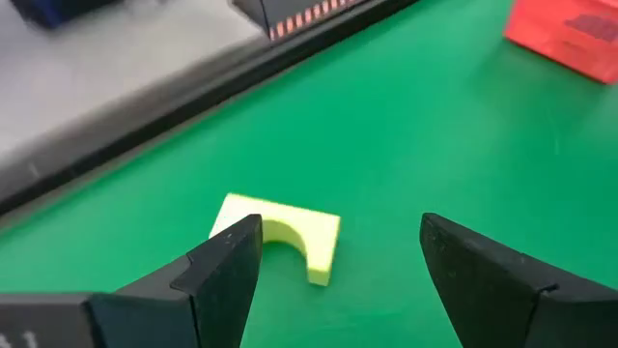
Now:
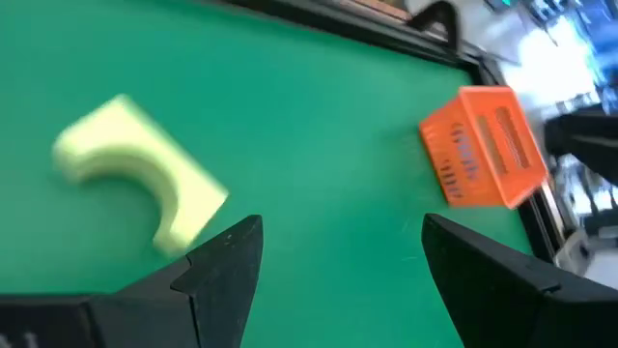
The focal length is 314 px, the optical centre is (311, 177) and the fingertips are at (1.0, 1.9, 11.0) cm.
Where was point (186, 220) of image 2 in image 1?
[316, 253]
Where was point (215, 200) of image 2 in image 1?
[329, 226]
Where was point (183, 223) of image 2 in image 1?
[315, 256]
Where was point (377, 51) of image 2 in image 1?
[413, 9]
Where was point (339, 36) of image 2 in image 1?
[377, 23]
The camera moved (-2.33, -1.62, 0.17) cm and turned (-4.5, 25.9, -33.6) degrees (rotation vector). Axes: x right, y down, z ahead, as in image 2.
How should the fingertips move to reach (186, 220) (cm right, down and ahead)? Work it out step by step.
Same point in image 1: (316, 253)
Lens distortion: small
Corrected for the turn = (316, 253) rotated by (4.5, -25.9, 33.6) degrees = (131, 181)
Disparity in x = 131 - 186 = -55 px
Pixels from centre = 131 - 311 = -180 px
Depth = (focal length * move right - pixels from centre * move ahead) / disparity = (314 * (-2.33) - (-180) * 0.17) / (-55) = (-731.62 - (-30.6)) / (-55) = -701.02 / (-55) = 12.7 cm
Right of the camera = (x - centre x) * depth / focal length = (186 - 311) * 12.7 / 314 = -5.1 cm
Down from the camera = (y - centre y) * depth / focal length = (220 - 177) * 12.7 / 314 = 1.7 cm
From the fingertips = (right, down, depth) - fingertips = (-5.1, 1.7, 12.7) - (1.0, 1.9, 11.0) = (-6.1, -0.2, 1.7) cm
Is that point where the fingertips would close? no
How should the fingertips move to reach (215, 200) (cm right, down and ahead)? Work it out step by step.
Same point in image 1: (329, 226)
Lens distortion: small
Corrected for the turn = (329, 226) rotated by (4.5, -25.9, 33.6) degrees = (163, 164)
Disparity in x = 163 - 215 = -52 px
Pixels from centre = 163 - 311 = -148 px
Depth = (focal length * move right - pixels from centre * move ahead) / disparity = (314 * (-2.33) - (-148) * 0.17) / (-52) = (-731.62 - (-25.16)) / (-52) = -706.46 / (-52) = 13.6 cm
Right of the camera = (x - centre x) * depth / focal length = (215 - 311) * 13.6 / 314 = -4.2 cm
Down from the camera = (y - centre y) * depth / focal length = (200 - 177) * 13.6 / 314 = 1.0 cm
From the fingertips = (right, down, depth) - fingertips = (-4.2, 1.0, 13.6) - (1.0, 1.9, 11.0) = (-5.2, -0.9, 2.6) cm
Is that point where the fingertips would close? no
